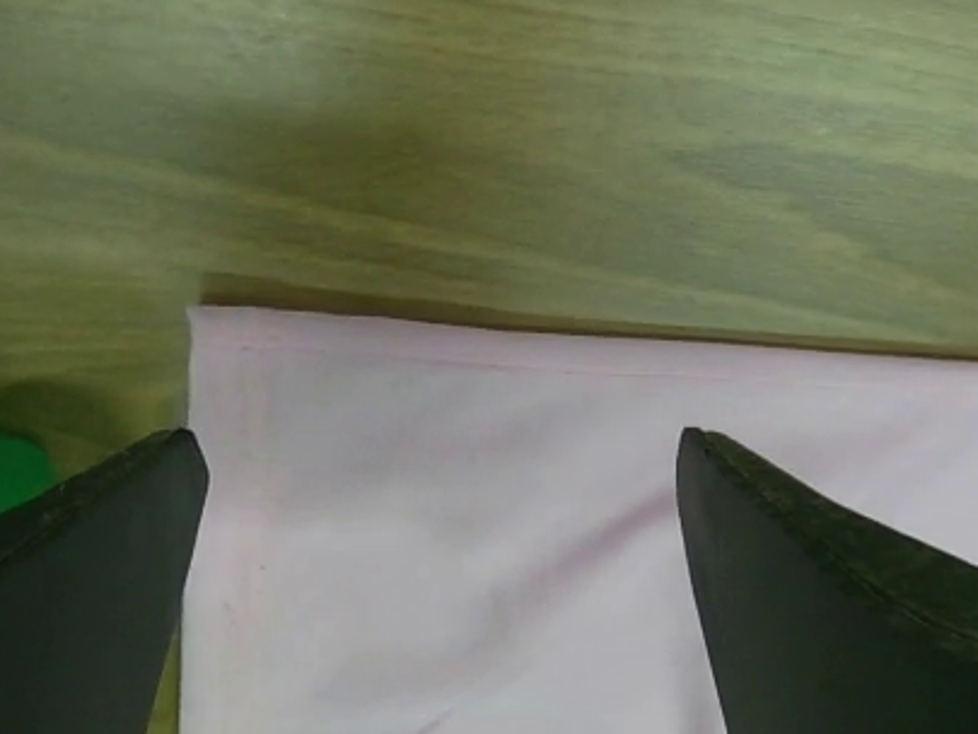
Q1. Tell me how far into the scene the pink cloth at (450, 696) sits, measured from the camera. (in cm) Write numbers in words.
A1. twenty-five centimetres

